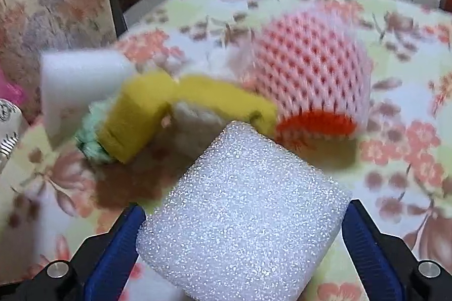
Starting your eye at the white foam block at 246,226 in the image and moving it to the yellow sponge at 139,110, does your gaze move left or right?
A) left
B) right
A

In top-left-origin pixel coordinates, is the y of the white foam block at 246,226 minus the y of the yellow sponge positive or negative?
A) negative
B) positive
B

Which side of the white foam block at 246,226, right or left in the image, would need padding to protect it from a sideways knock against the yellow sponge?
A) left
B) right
A

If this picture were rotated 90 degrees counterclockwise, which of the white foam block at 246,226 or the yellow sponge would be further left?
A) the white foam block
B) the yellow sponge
B

